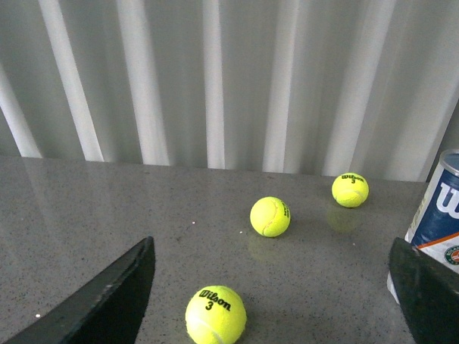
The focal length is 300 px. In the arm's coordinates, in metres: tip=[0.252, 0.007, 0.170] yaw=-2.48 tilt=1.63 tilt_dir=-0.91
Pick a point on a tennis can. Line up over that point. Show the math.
Tennis can: pixel (451, 220)
Where the gripper would land: below the picture
Offset right in the picture ~ 0.213 m
Offset up in the picture ~ 0.184 m
Picture right, in the arm's axes = (cos(yaw), sin(yaw)) = (cos(-2.48), sin(-2.48)) = (-0.789, -0.614)
Picture up, in the arm's axes = (-sin(yaw), cos(yaw)) = (0.614, -0.789)
Move = offset right * picture right + offset up * picture up = 0.213 * (-0.789, -0.614) + 0.184 * (0.614, -0.789) = (-0.055, -0.276) m
New position = tip + move = (0.252, 0.007) + (-0.055, -0.276) = (0.197, -0.269) m
Length of the move = sqrt((-0.055)**2 + (-0.276)**2) = 0.281 m
Lined up to begin with (within 0.02 m)? 0.281 >= 0.02, so no
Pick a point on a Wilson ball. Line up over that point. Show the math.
Wilson ball: pixel (216, 317)
Where the gripper would land: below the picture
Offset right in the picture ~ -0.030 m
Offset up in the picture ~ 0.139 m
Picture right, in the arm's axes = (cos(yaw), sin(yaw)) = (cos(-2.48), sin(-2.48)) = (-0.789, -0.614)
Picture up, in the arm's axes = (-sin(yaw), cos(yaw)) = (0.614, -0.789)
Move = offset right * picture right + offset up * picture up = -0.030 * (-0.789, -0.614) + 0.139 * (0.614, -0.789) = (0.109, -0.091) m
New position = tip + move = (0.252, 0.007) + (0.109, -0.091) = (0.361, -0.084) m
Length of the move = sqrt(0.109**2 + (-0.091)**2) = 0.142 m
Lined up to begin with (within 0.02 m)? 0.142 >= 0.02, so no
